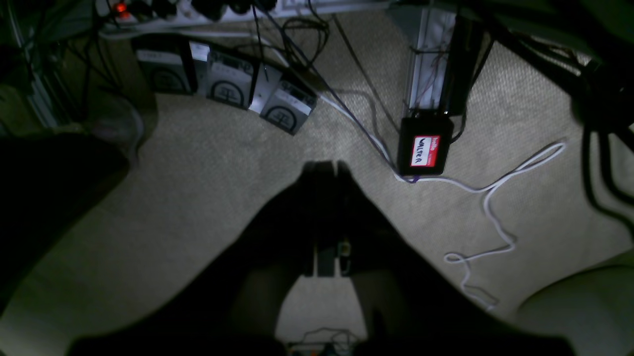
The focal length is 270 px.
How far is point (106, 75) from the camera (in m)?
0.59
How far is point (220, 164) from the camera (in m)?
0.74
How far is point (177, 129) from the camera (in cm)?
67.2
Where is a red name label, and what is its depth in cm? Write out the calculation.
Pixel: (425, 151)
Endpoints: (422, 167), (427, 135)
Span in pixels = sqrt((427 - 422)**2 + (167 - 135)**2) = 32 px
True span ~ 7.3 cm
Distance = focal length * true span / span in pixels = 270 * 7.3 / 32 = 61.6 cm
